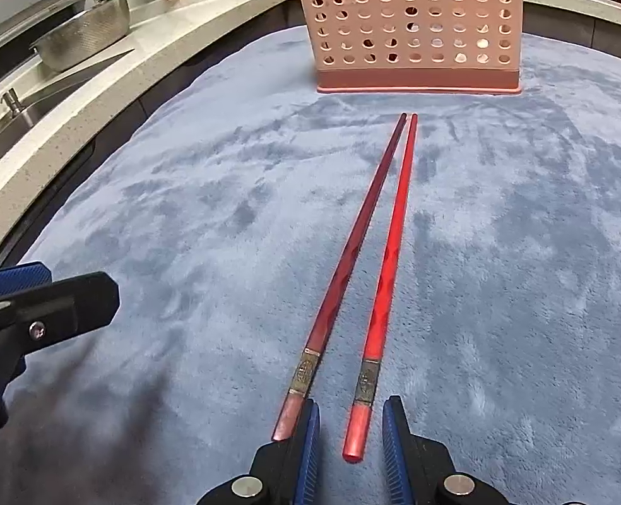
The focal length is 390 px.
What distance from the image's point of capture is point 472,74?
28.9 centimetres

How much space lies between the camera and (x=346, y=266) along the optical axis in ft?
0.603

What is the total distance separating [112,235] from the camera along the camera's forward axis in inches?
9.63

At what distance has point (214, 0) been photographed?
2.488 feet

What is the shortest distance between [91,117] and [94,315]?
37.8 centimetres

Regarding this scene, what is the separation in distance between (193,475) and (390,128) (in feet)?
0.805

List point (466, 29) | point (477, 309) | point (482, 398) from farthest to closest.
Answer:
1. point (466, 29)
2. point (477, 309)
3. point (482, 398)

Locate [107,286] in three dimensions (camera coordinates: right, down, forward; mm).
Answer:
(-70, 9, 121)

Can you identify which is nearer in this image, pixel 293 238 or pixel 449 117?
pixel 293 238

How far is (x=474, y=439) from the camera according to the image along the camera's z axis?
117mm

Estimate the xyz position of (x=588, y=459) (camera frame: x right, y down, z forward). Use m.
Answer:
(0.098, 0.070, 0.098)

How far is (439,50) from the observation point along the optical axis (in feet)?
0.922

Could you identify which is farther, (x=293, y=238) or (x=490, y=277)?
(x=293, y=238)

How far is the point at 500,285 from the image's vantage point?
0.160 metres

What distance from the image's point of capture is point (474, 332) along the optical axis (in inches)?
5.78

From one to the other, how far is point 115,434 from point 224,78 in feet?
1.343

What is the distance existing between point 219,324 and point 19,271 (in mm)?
101

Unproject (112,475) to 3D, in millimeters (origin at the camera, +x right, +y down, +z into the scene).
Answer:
(-90, 92, 134)

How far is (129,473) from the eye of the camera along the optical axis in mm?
134

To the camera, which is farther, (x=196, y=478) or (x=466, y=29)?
(x=466, y=29)

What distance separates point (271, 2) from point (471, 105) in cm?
63.7

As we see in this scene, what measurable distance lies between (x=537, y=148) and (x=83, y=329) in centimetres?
26.6

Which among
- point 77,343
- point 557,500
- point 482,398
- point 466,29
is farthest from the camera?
point 466,29
